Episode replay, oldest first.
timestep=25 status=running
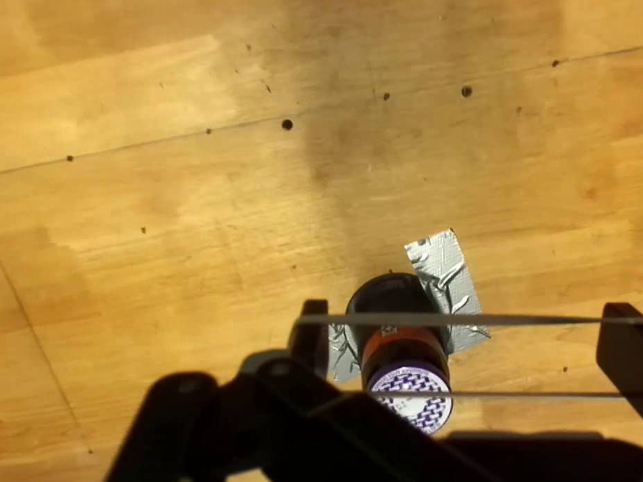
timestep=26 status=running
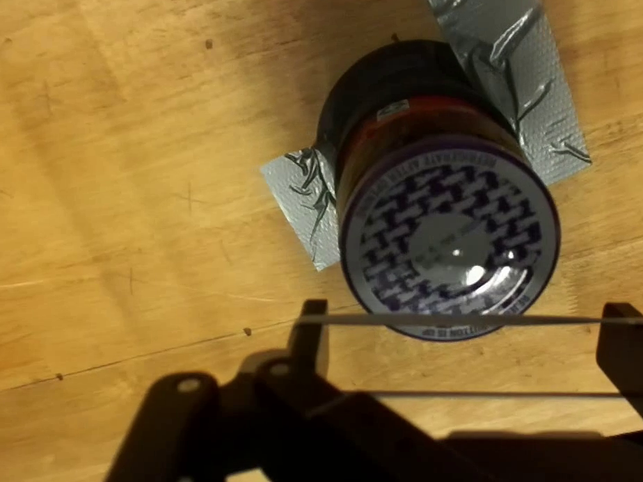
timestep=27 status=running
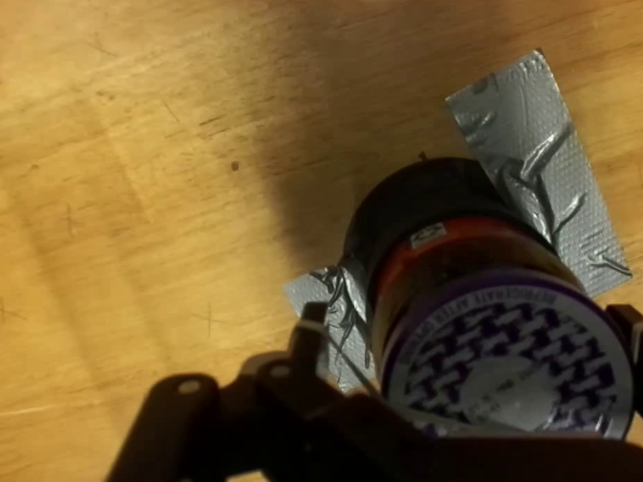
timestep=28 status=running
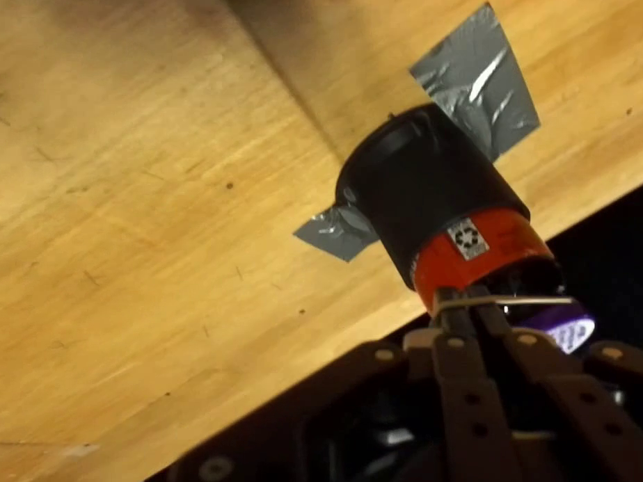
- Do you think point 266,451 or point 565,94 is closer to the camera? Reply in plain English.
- Pretty sure it's point 266,451.
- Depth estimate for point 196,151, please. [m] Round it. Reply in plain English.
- Its depth is about 0.25 meters.
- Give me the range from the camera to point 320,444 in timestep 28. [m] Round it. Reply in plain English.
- The depth is 0.10 meters.
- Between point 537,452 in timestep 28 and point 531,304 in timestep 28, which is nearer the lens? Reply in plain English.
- Point 537,452 in timestep 28 is closest.
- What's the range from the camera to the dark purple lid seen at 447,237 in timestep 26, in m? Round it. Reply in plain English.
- Maybe 0.15 meters.
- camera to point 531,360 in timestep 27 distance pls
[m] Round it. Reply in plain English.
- 0.13 meters, roughly.
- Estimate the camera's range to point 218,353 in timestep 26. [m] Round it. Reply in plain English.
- 0.34 meters.
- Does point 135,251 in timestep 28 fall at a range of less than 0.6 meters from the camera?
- yes
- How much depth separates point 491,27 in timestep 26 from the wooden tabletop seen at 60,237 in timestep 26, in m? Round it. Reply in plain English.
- I'd say 0.07 meters.
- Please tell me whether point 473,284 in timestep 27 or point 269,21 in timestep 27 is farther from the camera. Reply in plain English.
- Looks like point 269,21 in timestep 27.
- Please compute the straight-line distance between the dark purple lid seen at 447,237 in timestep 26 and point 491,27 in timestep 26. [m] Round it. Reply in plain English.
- About 0.14 meters.
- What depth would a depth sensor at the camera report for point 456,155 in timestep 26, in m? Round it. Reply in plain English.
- It's about 0.14 meters away.
